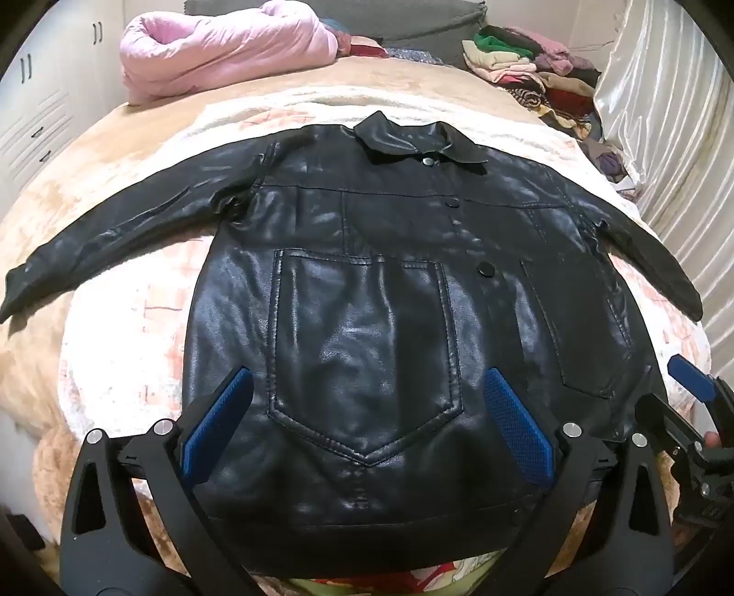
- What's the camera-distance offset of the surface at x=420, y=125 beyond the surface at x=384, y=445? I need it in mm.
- 282mm
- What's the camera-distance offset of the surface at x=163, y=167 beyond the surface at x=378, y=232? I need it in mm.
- 76mm
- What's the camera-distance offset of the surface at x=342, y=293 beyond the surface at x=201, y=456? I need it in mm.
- 137mm
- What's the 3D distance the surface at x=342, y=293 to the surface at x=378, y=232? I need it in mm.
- 73mm
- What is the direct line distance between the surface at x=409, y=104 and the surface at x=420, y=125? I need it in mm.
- 152mm
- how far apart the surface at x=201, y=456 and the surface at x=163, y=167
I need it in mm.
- 439mm
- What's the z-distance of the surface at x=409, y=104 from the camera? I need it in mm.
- 525mm
